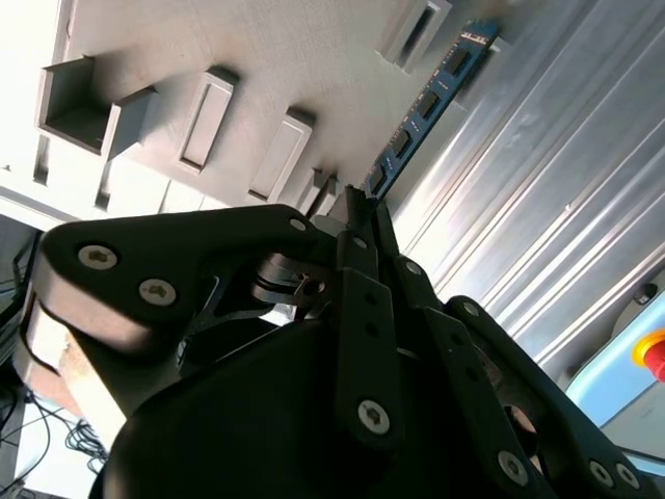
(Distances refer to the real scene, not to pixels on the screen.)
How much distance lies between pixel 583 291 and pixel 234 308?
291mm

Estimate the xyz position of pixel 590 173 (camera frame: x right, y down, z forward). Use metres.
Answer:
(0.164, -0.046, 0.257)

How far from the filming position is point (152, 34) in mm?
214

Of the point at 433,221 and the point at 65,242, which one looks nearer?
the point at 65,242

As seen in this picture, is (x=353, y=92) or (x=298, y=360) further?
(x=353, y=92)

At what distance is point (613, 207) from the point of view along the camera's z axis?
0.884ft

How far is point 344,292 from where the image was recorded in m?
0.093

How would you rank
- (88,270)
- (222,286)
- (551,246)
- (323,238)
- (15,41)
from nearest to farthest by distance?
(88,270), (222,286), (323,238), (15,41), (551,246)

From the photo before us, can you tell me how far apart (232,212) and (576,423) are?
9.7 cm

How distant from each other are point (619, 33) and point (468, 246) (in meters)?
0.145

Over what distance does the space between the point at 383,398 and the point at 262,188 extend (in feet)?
0.645

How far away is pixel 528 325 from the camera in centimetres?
32.3

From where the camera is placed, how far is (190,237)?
3.66 inches

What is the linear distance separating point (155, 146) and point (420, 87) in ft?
0.520

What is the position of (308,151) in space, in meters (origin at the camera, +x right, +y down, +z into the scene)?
(-0.014, -0.057, 0.247)

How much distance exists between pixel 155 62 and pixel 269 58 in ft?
0.205

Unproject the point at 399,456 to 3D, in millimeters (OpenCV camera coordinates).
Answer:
(11, 33, 64)

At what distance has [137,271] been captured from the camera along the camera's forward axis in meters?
0.078

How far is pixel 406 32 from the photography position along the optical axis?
191mm

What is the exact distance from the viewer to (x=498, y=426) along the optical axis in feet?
0.250

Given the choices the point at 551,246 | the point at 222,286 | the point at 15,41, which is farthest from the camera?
the point at 551,246

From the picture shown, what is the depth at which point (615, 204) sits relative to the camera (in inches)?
10.55

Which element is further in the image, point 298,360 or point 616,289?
point 616,289
